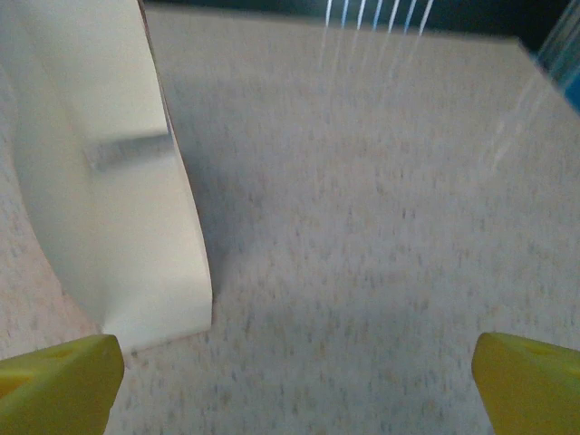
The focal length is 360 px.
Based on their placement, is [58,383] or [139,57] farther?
[139,57]

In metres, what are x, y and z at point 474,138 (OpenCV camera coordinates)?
(0.152, -0.069, 0.293)

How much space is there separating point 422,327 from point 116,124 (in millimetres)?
208

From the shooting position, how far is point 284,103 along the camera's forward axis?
0.298m

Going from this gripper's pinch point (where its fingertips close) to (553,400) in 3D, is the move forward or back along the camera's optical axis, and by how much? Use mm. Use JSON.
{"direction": "back", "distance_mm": 26}

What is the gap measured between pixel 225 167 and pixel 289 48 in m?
0.187

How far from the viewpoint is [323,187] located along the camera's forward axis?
0.791ft

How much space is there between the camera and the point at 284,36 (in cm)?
37.6

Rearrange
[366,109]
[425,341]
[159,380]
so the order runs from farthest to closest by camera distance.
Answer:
[366,109]
[425,341]
[159,380]

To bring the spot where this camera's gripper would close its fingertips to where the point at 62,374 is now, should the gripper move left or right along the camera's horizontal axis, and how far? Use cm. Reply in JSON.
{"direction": "left", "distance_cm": 4.8}

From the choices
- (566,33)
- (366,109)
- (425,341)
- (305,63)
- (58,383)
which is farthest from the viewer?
(566,33)

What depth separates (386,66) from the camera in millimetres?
355

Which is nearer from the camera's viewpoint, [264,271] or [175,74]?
[264,271]

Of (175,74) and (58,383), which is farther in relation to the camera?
(175,74)

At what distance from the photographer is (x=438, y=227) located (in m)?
0.228

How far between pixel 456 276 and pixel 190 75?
26.8 centimetres

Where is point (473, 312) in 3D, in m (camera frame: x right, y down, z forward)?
(0.099, 0.050, 0.192)

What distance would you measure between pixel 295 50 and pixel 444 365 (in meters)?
0.316

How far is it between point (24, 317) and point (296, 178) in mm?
170

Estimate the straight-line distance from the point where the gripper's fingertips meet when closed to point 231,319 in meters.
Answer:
0.091

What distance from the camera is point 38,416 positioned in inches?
2.57

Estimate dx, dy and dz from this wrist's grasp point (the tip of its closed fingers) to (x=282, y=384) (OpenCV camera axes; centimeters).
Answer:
(-0.5, 3.9, 6.7)

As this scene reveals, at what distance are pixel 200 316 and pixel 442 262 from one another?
14.1 cm

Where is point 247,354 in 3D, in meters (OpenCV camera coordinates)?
(-0.021, 0.063, 0.167)

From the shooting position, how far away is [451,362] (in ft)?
0.569

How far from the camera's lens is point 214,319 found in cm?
17.6

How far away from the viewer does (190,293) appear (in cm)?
17.8
